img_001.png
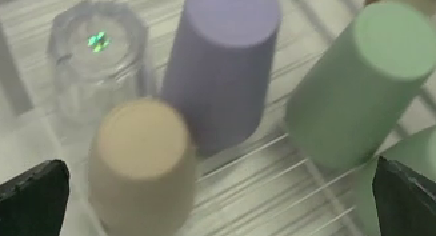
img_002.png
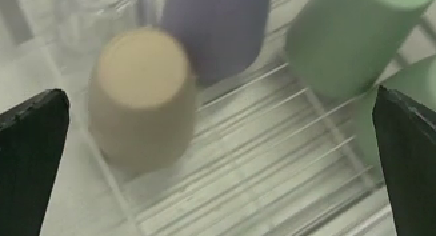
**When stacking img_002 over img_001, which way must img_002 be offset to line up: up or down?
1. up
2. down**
2

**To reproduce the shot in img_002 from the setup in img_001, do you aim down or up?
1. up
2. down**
2

